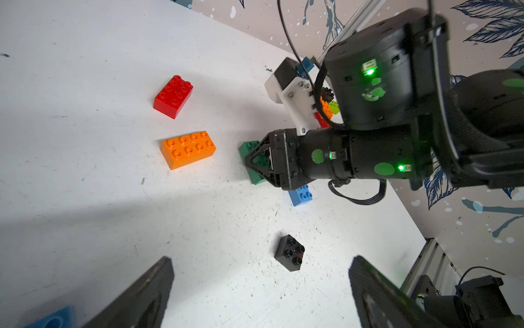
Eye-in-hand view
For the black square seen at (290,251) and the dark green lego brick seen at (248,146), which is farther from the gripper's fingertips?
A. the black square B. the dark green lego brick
B
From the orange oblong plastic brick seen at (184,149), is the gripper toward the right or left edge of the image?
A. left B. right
B
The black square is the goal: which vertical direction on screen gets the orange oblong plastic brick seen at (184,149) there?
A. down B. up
A
